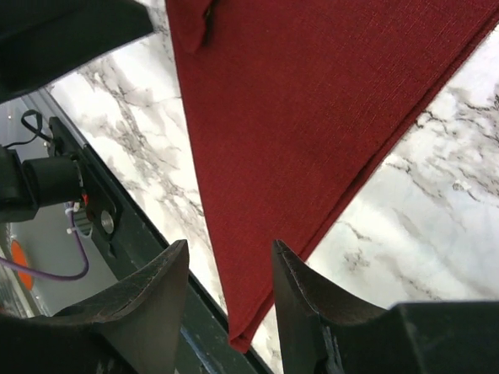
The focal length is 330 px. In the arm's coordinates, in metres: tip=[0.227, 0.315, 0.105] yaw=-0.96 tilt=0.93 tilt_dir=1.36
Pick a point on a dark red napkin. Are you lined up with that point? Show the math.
Dark red napkin: at (303, 90)
Where the gripper would land if it went straight down: (324, 209)
Error right in the picture ≈ -0.017 m
Error up in the picture ≈ 0.073 m
Picture right, in the arm's axes = (cos(yaw), sin(yaw)) = (cos(-0.96), sin(-0.96)) = (0.574, -0.819)
Picture up, in the arm's axes = (-sin(yaw), cos(yaw)) = (0.819, 0.574)
Move = error right · picture right + error up · picture up = -0.017 · (0.574, -0.819) + 0.073 · (0.819, 0.574) = (0.050, 0.056) m
Target = tip + move = (0.227, 0.315) + (0.050, 0.056) = (0.277, 0.371) m
Length of the move = √(0.050² + 0.056²) = 0.075 m
Lined up (within 0.02 m)? 0.075 ≥ 0.02, so no
